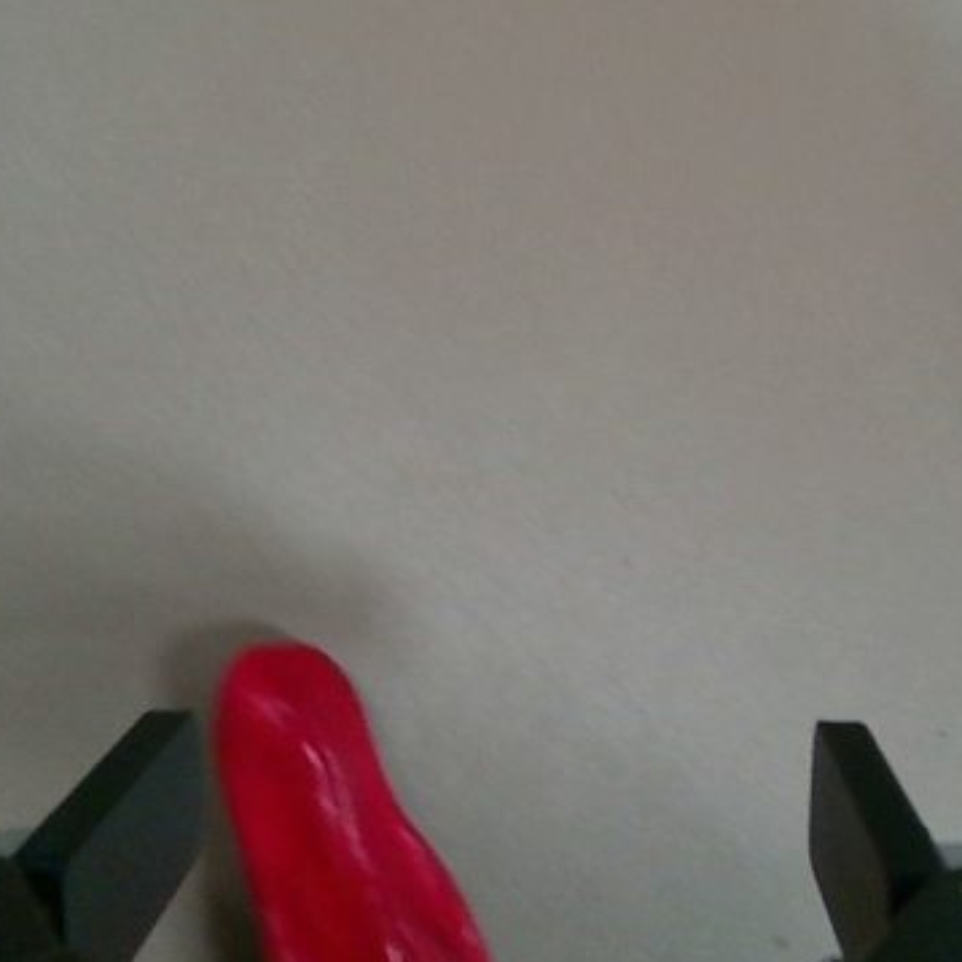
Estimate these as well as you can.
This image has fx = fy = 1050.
To center the red chili pepper on the tool axis, the gripper moves 3 cm to the left and 4 cm down.
